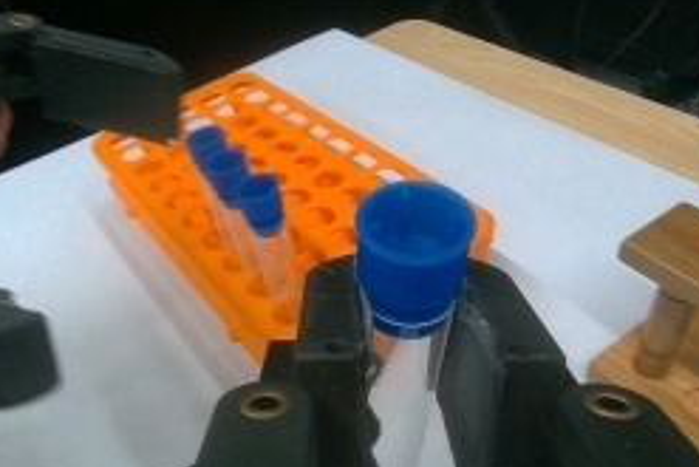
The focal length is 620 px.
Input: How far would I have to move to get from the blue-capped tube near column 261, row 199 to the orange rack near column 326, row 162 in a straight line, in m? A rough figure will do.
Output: Looks like 0.14 m.
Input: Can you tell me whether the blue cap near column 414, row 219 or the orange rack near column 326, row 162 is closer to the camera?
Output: The nearer one is the blue cap.
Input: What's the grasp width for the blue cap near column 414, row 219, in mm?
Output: 12 mm wide.
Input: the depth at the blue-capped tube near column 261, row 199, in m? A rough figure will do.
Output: Around 0.21 m.
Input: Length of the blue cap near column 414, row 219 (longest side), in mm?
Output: Roughly 17 mm.
